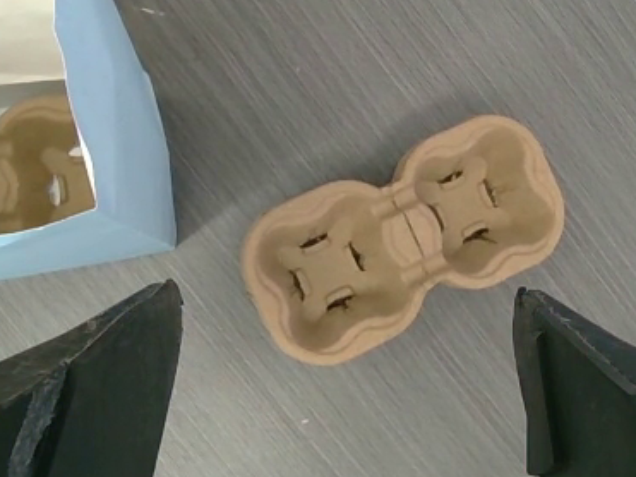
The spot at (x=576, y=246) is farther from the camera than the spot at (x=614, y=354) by 0.410 m.
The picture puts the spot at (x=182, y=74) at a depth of 0.477 m.
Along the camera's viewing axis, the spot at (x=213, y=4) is 0.482 m out.
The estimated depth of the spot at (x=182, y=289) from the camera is 0.471 m.
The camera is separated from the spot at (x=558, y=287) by 0.507 m.
